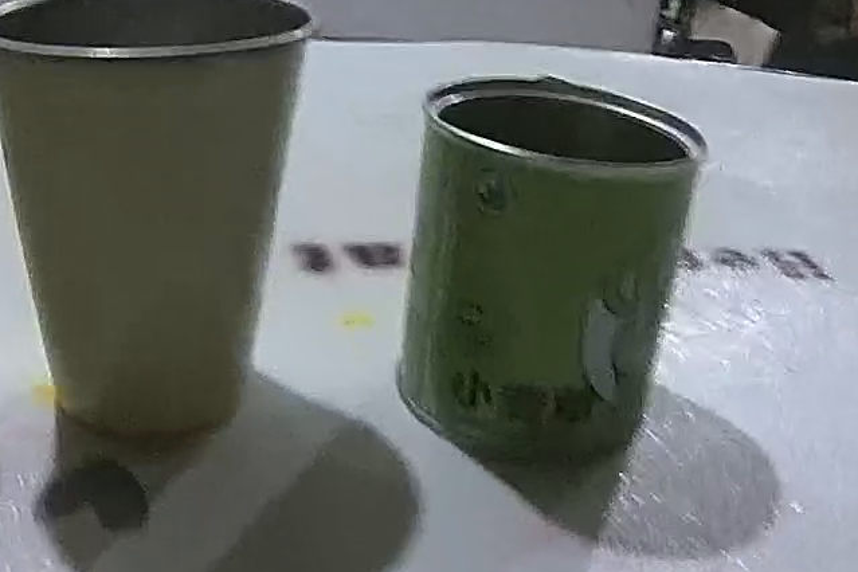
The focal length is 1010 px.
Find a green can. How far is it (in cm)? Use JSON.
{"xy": [556, 194], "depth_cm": 22.4}
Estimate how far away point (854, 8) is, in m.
1.275
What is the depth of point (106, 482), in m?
0.234
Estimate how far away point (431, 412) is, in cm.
26.8
